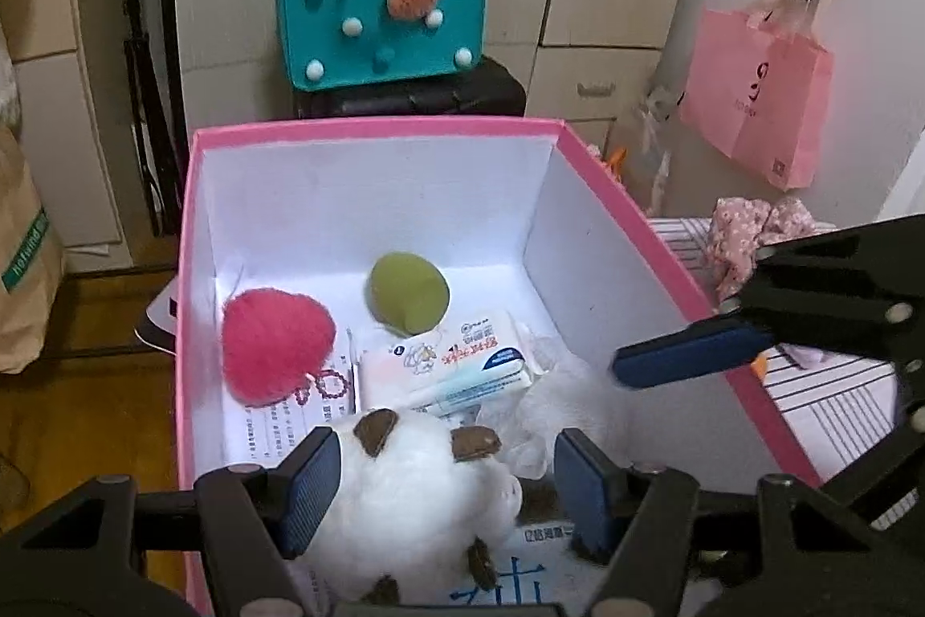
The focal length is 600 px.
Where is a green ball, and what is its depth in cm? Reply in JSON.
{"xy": [409, 292], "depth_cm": 32.6}
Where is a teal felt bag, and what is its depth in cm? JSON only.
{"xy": [381, 14], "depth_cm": 76.1}
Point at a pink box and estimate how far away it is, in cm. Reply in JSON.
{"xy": [372, 131], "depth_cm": 29.9}
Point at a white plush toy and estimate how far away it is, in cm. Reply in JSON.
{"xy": [413, 504], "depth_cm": 19.0}
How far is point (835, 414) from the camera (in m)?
0.340
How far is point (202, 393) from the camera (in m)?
0.213
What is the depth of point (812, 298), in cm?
16.1
